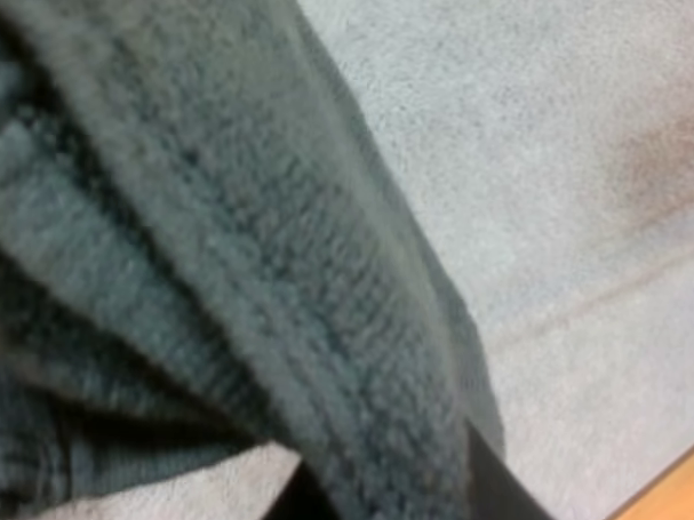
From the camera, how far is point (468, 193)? 277 mm
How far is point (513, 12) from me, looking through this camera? 272 mm
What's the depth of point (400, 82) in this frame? 250 mm
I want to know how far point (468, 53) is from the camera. 264 mm
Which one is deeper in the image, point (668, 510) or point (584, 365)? Point (668, 510)
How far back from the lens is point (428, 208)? 268 mm
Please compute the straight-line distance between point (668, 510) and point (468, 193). 265 mm
